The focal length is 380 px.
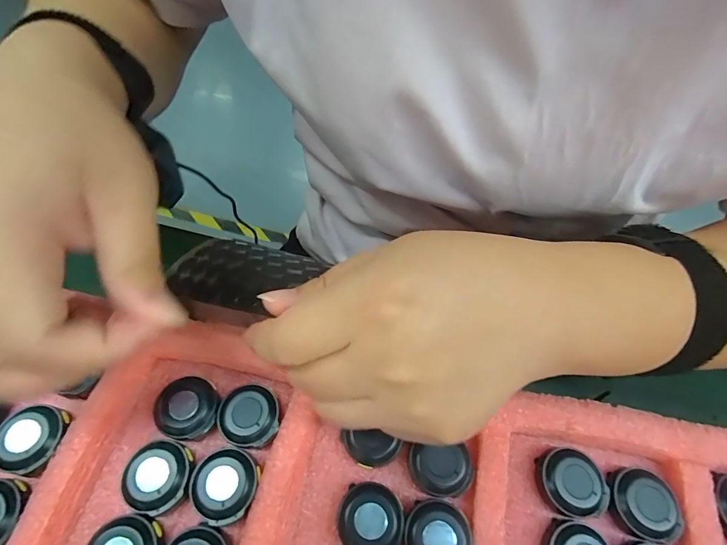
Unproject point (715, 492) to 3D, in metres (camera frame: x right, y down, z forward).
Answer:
(0.167, 0.105, 0.181)

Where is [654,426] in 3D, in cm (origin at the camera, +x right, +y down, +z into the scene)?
(14.7, 7.8, 19.3)

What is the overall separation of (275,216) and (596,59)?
121.6 cm

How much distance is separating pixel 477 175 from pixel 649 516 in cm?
18.3

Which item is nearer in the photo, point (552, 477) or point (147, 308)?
point (147, 308)

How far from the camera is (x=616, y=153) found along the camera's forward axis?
0.579 ft

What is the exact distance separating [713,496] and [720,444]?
0.085ft

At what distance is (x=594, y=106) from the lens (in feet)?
0.556

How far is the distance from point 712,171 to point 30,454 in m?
0.341

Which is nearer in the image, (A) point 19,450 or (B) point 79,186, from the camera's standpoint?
(B) point 79,186

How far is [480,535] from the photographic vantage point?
0.551 ft

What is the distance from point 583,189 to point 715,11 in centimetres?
7.9

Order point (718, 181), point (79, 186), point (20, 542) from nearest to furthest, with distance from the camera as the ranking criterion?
point (79, 186)
point (20, 542)
point (718, 181)

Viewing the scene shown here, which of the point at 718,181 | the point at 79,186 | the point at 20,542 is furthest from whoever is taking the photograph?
the point at 718,181

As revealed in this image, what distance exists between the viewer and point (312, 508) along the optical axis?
17.9cm

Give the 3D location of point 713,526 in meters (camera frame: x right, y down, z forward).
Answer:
(0.159, 0.115, 0.172)

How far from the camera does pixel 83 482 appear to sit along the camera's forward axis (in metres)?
0.174

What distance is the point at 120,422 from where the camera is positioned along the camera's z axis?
0.619ft

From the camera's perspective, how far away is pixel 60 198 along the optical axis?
5.07 inches

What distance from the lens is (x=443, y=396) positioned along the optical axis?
131 millimetres

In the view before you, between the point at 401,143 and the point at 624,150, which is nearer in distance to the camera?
the point at 624,150

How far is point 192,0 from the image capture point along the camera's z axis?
249 millimetres

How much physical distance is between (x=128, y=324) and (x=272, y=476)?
95 mm
